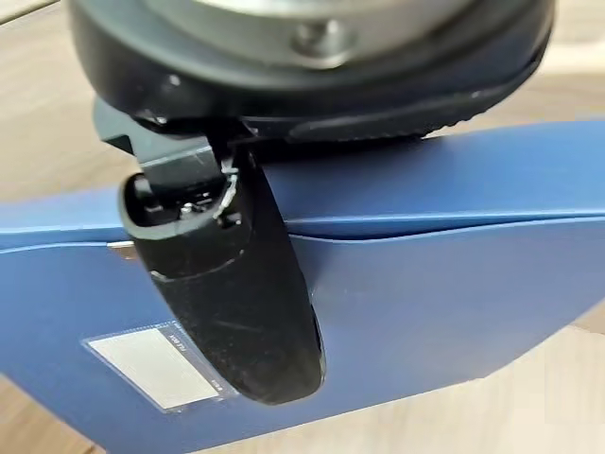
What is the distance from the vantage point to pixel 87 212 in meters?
0.087

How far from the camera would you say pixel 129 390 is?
15.0 cm

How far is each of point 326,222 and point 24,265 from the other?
9.9cm

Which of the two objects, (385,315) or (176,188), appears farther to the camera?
(385,315)

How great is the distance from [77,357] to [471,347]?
0.628 ft

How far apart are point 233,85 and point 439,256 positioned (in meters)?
0.079

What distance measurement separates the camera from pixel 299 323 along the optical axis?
0.250 feet

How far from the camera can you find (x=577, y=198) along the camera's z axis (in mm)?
80

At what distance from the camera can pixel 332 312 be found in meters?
0.115

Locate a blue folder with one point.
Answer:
(453, 285)

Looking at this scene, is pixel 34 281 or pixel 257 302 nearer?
pixel 257 302

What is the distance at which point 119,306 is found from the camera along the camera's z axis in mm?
107

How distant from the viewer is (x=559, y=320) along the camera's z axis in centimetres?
13.0

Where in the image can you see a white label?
(151, 364)

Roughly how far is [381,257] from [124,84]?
79 mm

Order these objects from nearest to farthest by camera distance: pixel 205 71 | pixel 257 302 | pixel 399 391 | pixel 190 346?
pixel 205 71, pixel 257 302, pixel 190 346, pixel 399 391

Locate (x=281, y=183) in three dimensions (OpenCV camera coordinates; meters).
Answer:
(-0.007, -0.017, 0.090)

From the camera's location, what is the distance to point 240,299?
0.218 ft

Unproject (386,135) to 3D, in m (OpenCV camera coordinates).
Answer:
(0.019, -0.024, 0.066)
